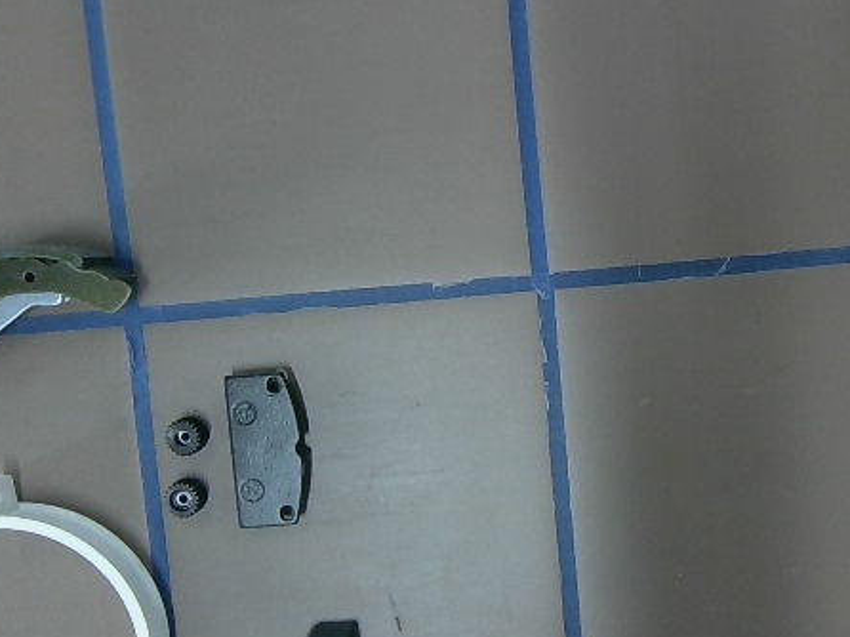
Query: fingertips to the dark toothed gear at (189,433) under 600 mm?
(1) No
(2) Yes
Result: (2)
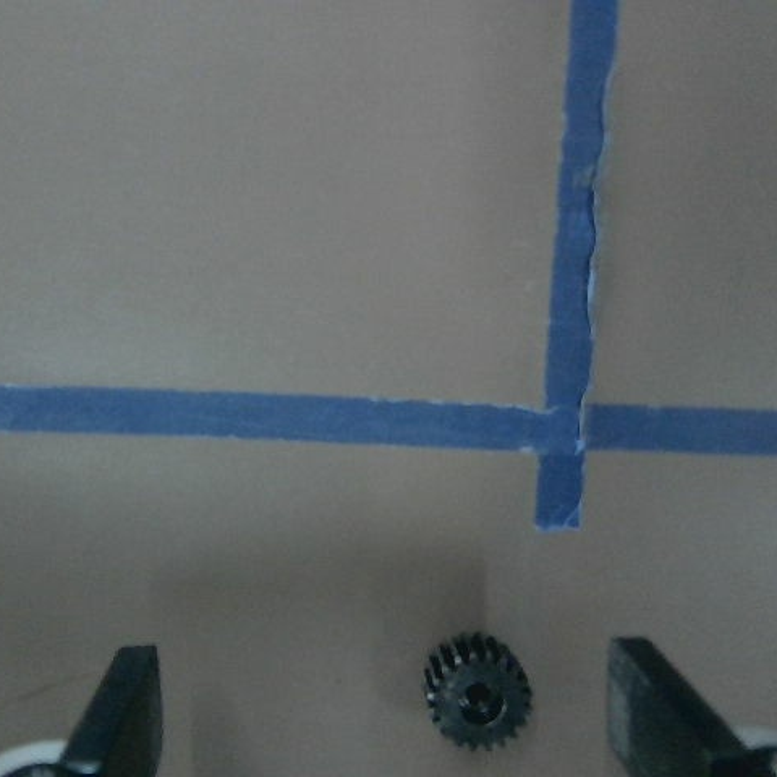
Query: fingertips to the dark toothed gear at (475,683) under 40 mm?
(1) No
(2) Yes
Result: (2)
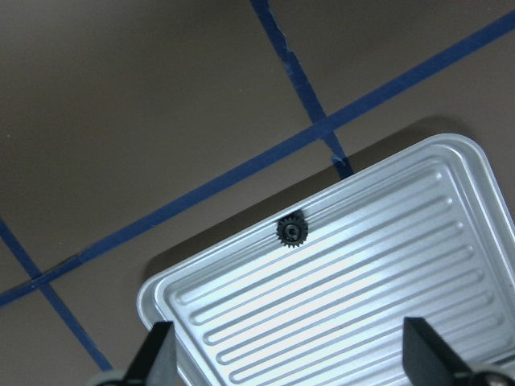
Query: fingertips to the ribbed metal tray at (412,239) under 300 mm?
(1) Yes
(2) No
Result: (1)
